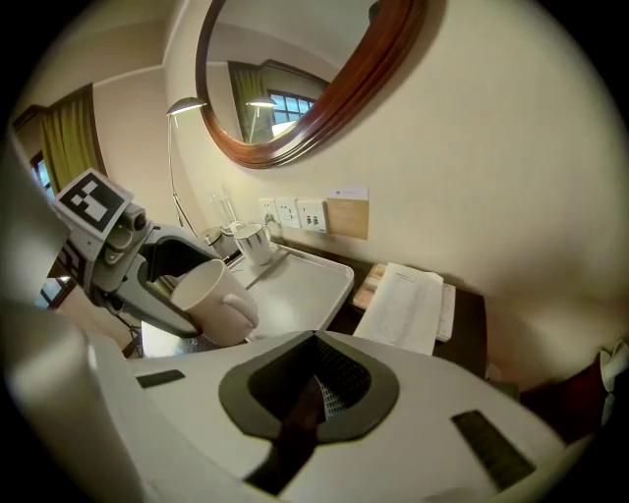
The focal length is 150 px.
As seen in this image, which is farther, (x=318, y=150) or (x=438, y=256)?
(x=318, y=150)

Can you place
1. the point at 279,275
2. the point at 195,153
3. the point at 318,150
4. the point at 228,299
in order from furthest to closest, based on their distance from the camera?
the point at 195,153
the point at 279,275
the point at 318,150
the point at 228,299

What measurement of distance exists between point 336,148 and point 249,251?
304 mm

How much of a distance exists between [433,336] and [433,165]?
264 mm

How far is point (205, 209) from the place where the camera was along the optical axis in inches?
38.26

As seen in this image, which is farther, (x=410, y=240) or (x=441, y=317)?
(x=410, y=240)

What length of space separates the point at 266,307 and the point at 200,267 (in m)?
0.153

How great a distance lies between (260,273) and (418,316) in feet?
1.128

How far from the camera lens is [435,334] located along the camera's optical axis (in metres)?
0.170

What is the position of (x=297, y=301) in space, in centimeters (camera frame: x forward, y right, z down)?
(28.3, -4.0, 9.2)

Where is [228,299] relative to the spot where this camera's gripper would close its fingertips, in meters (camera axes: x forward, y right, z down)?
(0.028, -0.084, -0.007)

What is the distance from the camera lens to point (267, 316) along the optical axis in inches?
10.41

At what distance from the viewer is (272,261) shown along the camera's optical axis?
386 millimetres

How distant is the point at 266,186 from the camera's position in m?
0.437

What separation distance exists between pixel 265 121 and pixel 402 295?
0.498m

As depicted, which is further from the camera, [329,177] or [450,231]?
[329,177]

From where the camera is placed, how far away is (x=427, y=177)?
0.194 m

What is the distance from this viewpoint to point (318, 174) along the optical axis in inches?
12.31

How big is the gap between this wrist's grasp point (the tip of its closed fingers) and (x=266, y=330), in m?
0.180

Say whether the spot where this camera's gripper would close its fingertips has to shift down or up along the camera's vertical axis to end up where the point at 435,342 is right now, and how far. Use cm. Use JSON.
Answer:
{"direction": "down", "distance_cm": 8.5}

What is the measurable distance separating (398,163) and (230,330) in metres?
0.344

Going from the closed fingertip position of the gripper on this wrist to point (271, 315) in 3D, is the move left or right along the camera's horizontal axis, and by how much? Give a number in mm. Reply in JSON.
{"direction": "left", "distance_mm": 81}

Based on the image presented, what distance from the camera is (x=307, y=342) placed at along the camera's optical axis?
9.7cm

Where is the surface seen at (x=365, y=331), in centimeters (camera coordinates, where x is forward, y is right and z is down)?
(20.5, 7.3, 11.8)

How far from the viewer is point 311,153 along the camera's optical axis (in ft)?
0.961

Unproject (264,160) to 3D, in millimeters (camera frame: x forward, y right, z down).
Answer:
(347, -142, -254)

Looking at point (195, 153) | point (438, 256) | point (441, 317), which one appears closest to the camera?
point (441, 317)
